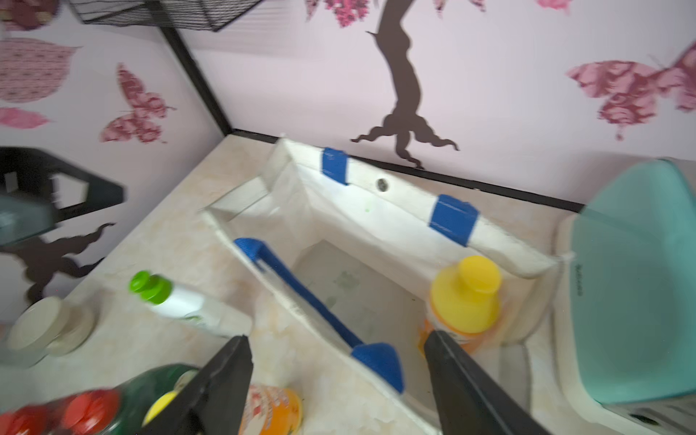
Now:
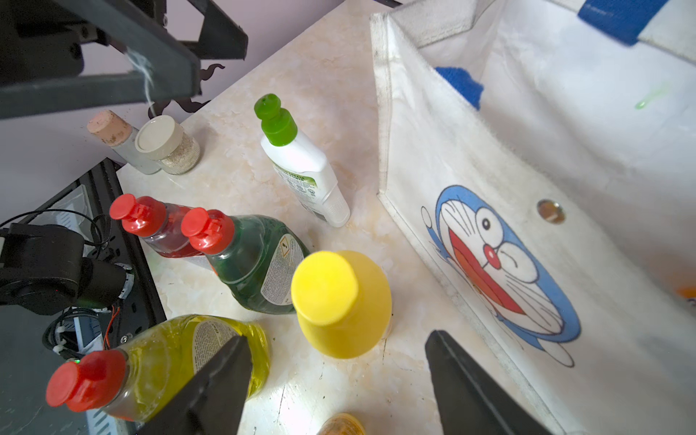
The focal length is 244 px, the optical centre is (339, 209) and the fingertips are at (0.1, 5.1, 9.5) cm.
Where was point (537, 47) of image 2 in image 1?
[317, 185]
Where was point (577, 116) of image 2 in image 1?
[352, 217]
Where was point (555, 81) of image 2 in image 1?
[334, 200]
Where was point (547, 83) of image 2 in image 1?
[331, 201]
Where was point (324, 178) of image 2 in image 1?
[209, 311]
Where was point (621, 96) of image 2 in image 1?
[359, 207]
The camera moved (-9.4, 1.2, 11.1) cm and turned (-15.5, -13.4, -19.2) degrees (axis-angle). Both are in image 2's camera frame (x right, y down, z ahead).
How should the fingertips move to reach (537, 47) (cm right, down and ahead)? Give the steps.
In image 1: (317, 185)
Lens distortion: small
With the camera's turn undone = (317, 185) rotated by (15.5, 13.4, 19.2) degrees = (396, 119)
Parallax in x = 396 − 537 = -141 px
Pixels from centre = 396 − 339 = 57 px
Depth = (focal length × move right − pixels from centre × move ahead) ÷ parallax = (244 × (-9.4) − 57 × 11.1) ÷ (-141) = (-2293.6 − 632.7) ÷ (-141) = -2926.3 ÷ (-141) = 20.8 cm
Right of the camera ≈ 17.0 cm
Down from the camera ≈ -12.9 cm
From the fingertips = (right, down, depth) − fingertips = (17.0, -12.9, 20.8) − (0.1, 5.1, 9.5) = (16.9, -18.0, 11.3) cm
Would closing now pinch that exact spot? no
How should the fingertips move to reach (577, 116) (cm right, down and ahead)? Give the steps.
In image 1: (352, 217)
Lens distortion: small
With the camera's turn undone = (352, 217) rotated by (15.5, 13.4, 19.2) degrees = (419, 164)
Parallax in x = 419 − 577 = -158 px
Pixels from centre = 419 − 339 = 80 px
Depth = (focal length × move right − pixels from centre × move ahead) ÷ parallax = (244 × (-9.4) − 80 × 11.1) ÷ (-158) = (-2293.6 − 888) ÷ (-158) = -3181.6 ÷ (-158) = 20.1 cm
Right of the camera ≈ 19.7 cm
Down from the camera ≈ -7.1 cm
From the fingertips = (right, down, depth) − fingertips = (19.7, -7.1, 20.1) − (0.1, 5.1, 9.5) = (19.6, -12.2, 10.6) cm
Would closing now pinch that exact spot? no
